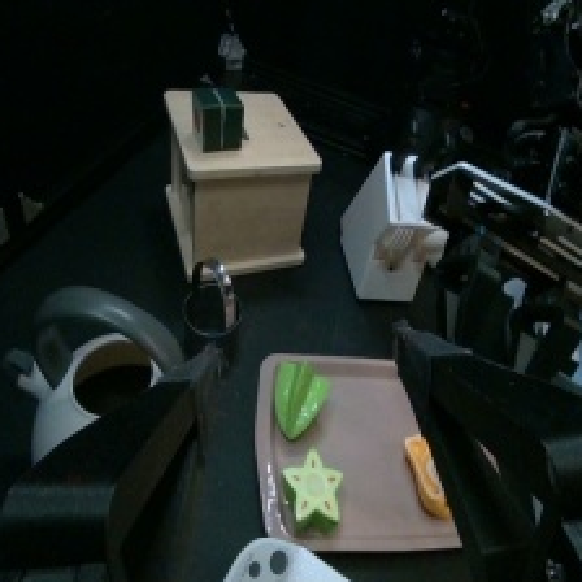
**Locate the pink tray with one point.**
(359, 515)

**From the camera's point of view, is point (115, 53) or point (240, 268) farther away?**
point (115, 53)

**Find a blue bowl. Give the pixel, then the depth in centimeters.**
No blue bowl in this image

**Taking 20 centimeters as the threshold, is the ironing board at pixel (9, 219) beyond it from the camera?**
Not visible

